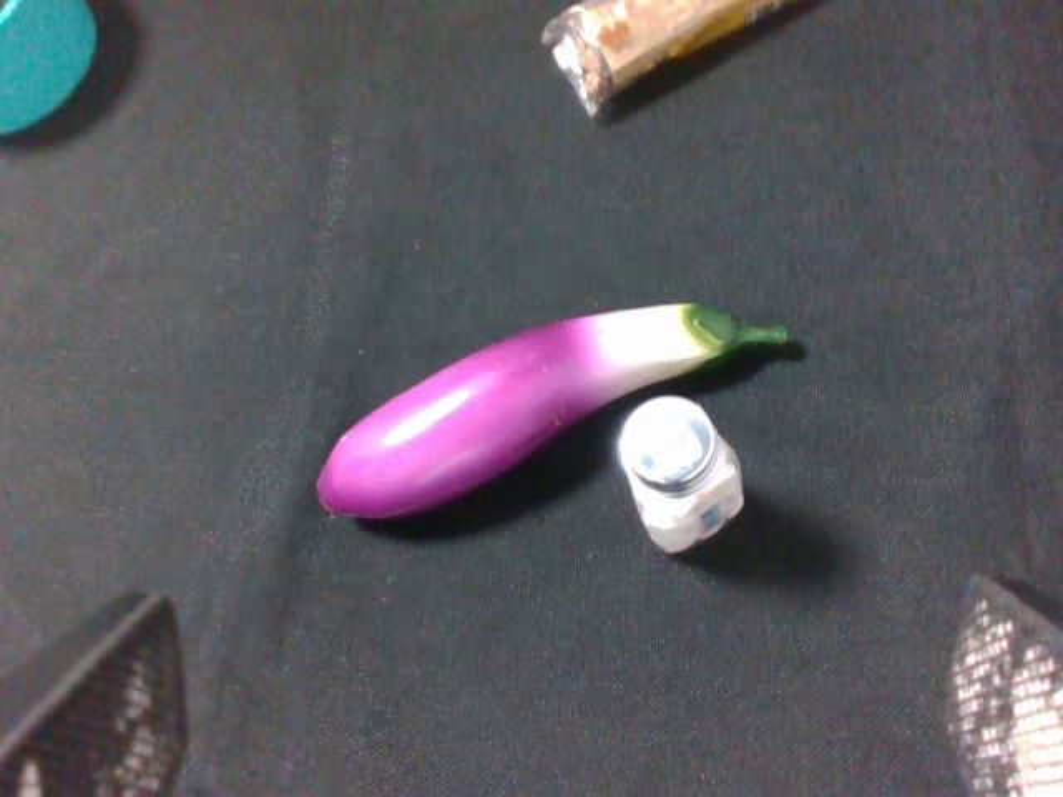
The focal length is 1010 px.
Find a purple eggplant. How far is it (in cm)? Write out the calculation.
Location: (452, 432)
Edge pixels: (319, 495), (709, 309)
Size in the image = √((709 − 319)² + (495 − 309)²) = 432 px
Actual size ≈ 17.7 cm
Distance from the camera = focal length × actual size ÷ size in the image = 1010 × 17.7 ÷ 432 = 41.4 cm
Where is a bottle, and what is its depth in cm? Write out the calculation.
Location: (681, 469)
Edge pixels: (632, 492), (726, 445)
Size in the image = √((726 − 632)² + (492 − 445)²) = 105 px
Actual size ≈ 3.5 cm
Distance from the camera = focal length × actual size ÷ size in the image = 1010 × 3.5 ÷ 105 = 33.7 cm
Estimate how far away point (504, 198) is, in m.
0.480
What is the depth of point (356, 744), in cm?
40.2
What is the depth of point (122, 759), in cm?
11.1
